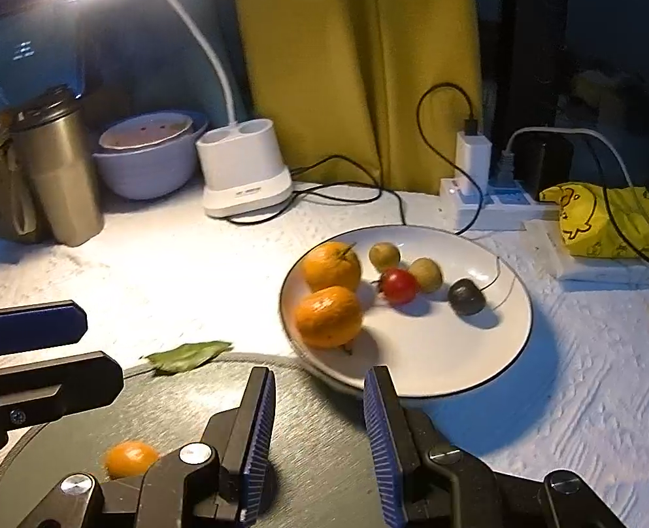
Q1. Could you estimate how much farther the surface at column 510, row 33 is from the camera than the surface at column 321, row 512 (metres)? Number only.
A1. 0.191

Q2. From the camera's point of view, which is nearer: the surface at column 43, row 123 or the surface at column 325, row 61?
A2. surface at column 43, row 123

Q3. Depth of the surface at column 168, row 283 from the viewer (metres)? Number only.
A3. 0.337

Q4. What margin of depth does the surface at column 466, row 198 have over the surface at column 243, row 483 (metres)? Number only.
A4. 0.317

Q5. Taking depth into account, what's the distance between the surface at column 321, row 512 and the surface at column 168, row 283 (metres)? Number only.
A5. 0.237

